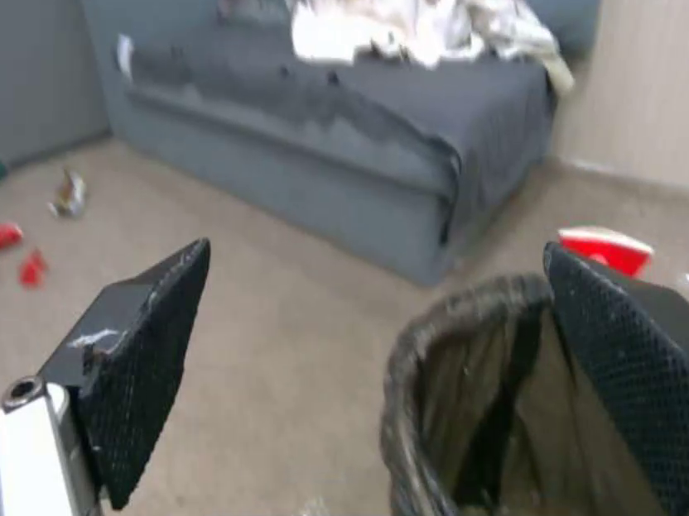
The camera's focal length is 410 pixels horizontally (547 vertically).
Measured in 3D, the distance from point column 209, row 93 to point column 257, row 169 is 0.20 m.
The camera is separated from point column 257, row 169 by 1.05 m.
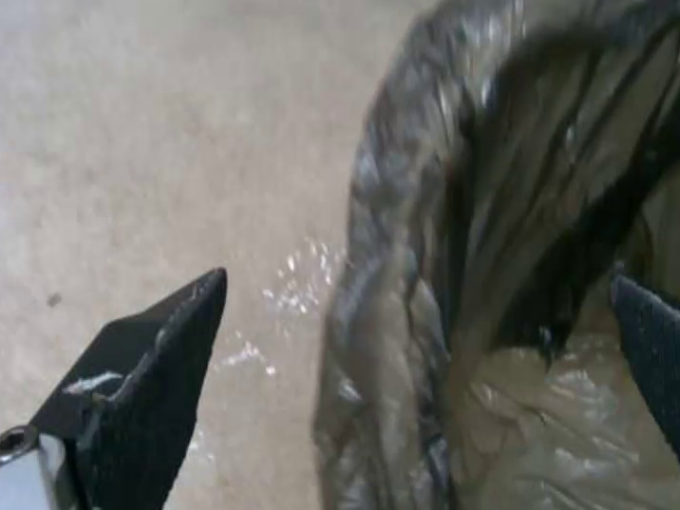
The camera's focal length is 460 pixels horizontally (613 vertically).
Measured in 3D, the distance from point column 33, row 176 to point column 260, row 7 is 0.26 m.
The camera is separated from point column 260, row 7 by 0.53 m.
